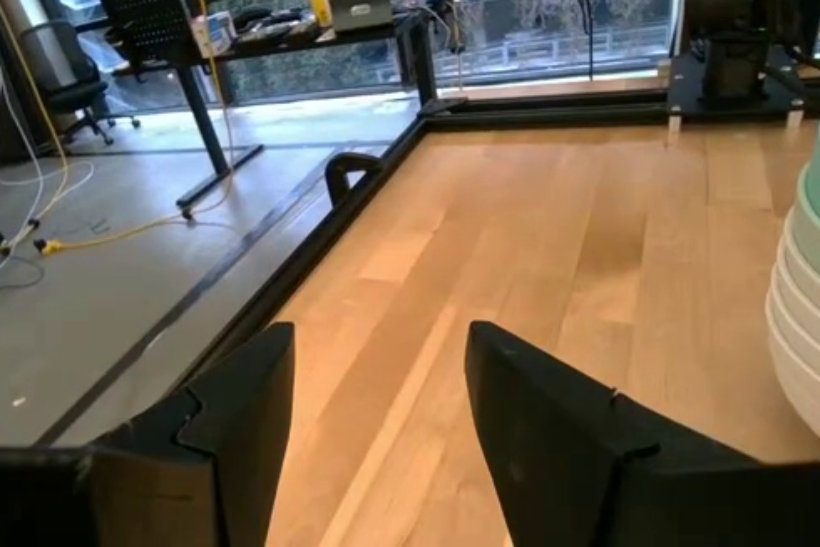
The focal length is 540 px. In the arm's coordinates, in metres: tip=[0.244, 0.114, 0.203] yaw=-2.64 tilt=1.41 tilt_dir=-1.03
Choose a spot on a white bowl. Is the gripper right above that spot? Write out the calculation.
White bowl: pixel (804, 271)
Where the gripper would land: below the picture
Offset right in the picture ≈ 0.171 m
Offset up in the picture ≈ 0.106 m
Picture right, in the arm's axes = (cos(yaw), sin(yaw)) = (cos(-2.64), sin(-2.64)) = (-0.877, -0.481)
Picture up, in the arm's axes = (-sin(yaw), cos(yaw)) = (0.481, -0.877)
Move = offset right × picture right + offset up × picture up = 0.171 × (-0.877, -0.481) + 0.106 × (0.481, -0.877) = (-0.099, -0.175) m
Target = tip + move = (0.244, 0.114) + (-0.099, -0.175) = (0.145, -0.061) m
Distance to move = √((-0.099)² + (-0.175)²) = 0.201 m
Lined up (within 0.02 m)? 0.201 ≥ 0.02, so no
